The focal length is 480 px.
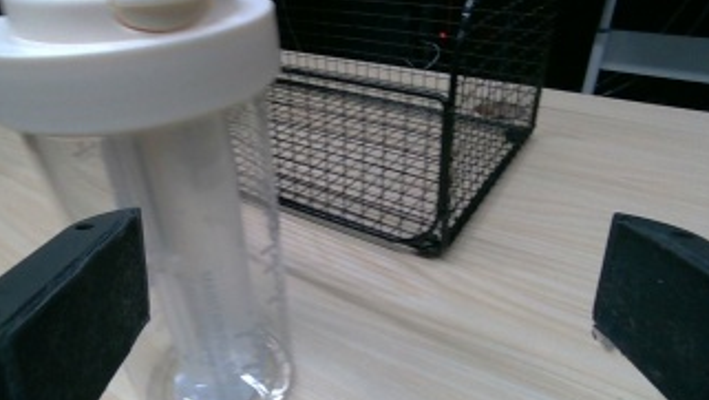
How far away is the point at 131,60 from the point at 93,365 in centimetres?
6.7

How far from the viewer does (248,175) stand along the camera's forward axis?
0.149 metres

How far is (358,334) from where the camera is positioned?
248 millimetres

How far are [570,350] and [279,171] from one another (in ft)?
0.773

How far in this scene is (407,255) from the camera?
0.984 feet

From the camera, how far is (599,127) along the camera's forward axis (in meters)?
0.448

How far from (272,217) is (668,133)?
40.8 centimetres

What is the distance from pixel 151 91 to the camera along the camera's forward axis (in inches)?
4.29

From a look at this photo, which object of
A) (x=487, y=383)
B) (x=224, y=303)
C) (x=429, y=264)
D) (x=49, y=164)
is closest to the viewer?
(x=49, y=164)

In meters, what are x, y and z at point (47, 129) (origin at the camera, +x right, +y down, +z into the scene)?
(-0.073, -0.017, 0.108)

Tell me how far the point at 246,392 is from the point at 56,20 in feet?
0.488

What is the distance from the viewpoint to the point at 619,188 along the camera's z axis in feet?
1.184

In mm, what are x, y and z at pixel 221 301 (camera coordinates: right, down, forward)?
(-45, 34, 159)

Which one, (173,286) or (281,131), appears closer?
(173,286)

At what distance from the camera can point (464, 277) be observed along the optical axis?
11.13 inches

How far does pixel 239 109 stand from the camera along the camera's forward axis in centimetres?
13.6

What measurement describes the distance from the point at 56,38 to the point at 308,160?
11.37 inches

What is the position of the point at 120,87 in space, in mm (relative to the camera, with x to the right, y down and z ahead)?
(-54, -26, 106)

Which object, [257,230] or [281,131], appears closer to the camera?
[257,230]

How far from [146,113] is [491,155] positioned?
1.067ft

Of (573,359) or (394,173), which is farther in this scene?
(394,173)

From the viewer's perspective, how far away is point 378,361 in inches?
9.25

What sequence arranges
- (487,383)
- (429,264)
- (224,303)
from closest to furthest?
(224,303) < (487,383) < (429,264)
